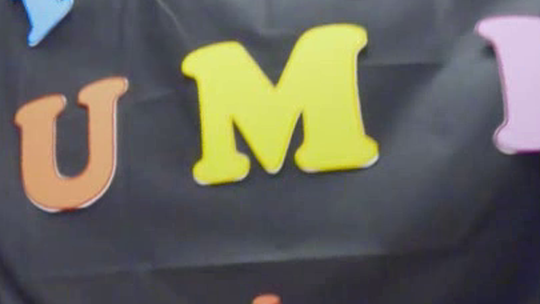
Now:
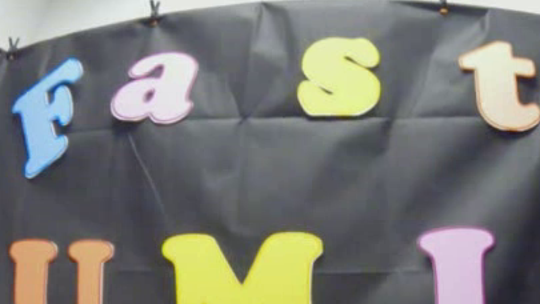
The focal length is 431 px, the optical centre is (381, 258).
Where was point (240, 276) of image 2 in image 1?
[273, 78]
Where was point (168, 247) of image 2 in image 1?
[189, 63]
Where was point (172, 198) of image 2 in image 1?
[191, 18]
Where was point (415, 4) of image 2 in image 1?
out of view
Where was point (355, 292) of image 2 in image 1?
[408, 85]
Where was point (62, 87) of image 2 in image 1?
out of view
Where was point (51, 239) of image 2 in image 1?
[58, 93]
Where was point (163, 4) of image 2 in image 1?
out of view
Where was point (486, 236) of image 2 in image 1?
out of view
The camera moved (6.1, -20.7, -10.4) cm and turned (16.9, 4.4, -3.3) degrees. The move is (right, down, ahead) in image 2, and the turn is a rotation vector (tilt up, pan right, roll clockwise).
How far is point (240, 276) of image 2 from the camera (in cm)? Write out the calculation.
In image 1: (273, 78)
Lens distortion: too large to triangulate
Depth ≈ 88.6 cm
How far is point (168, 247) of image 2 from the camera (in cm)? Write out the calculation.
In image 1: (189, 63)
Lens distortion: too large to triangulate
Depth ≈ 87.9 cm
